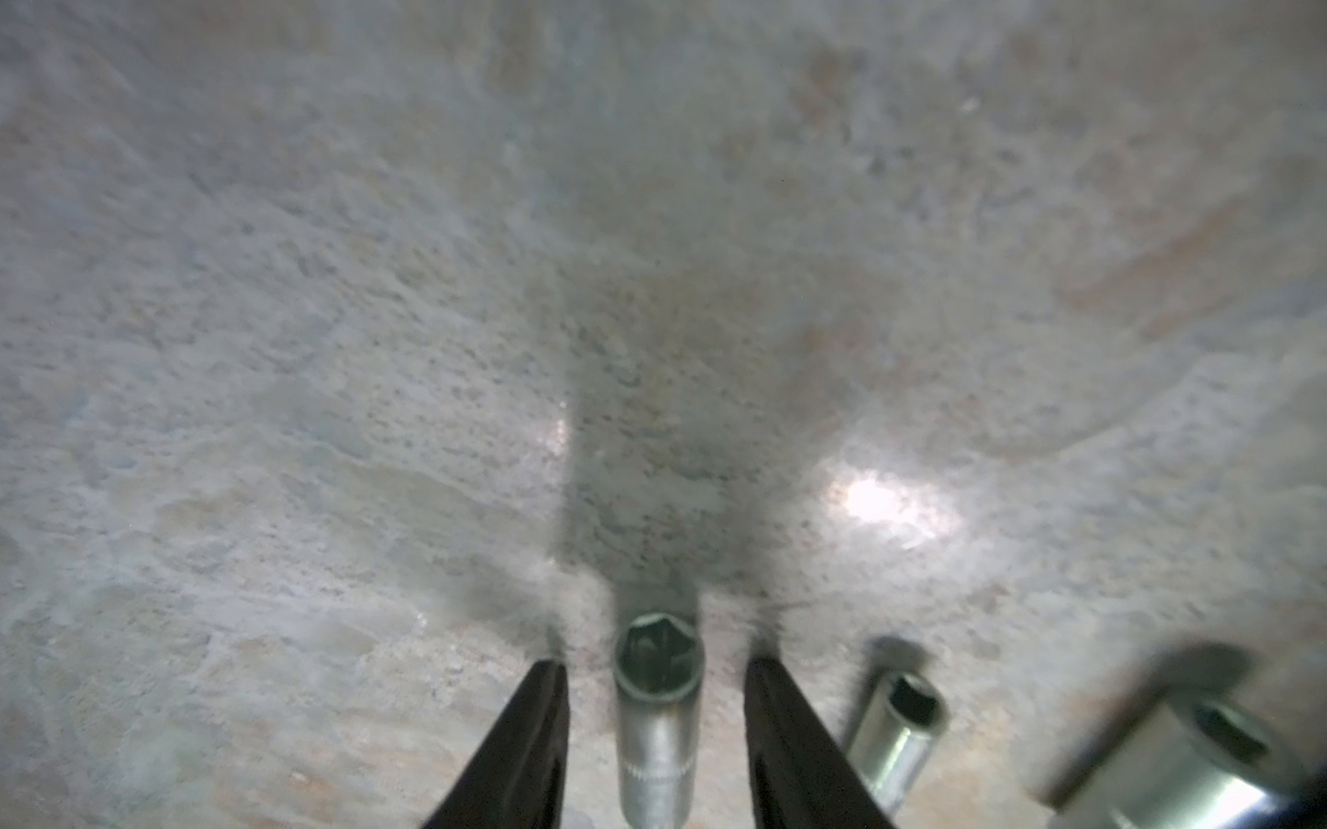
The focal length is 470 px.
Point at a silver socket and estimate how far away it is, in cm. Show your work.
Location: (656, 717)
Edges: (619, 718), (698, 723)
Apparent size = sqrt((698 - 619)**2 + (723 - 718)**2) = 79 px
Physical size ~ 1.5 cm
Distance from the camera = focal length * physical size / apparent size = 470 * 1.5 / 79 = 8.9 cm
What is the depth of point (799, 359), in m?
0.062
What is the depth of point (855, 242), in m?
0.055
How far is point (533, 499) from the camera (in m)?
0.078
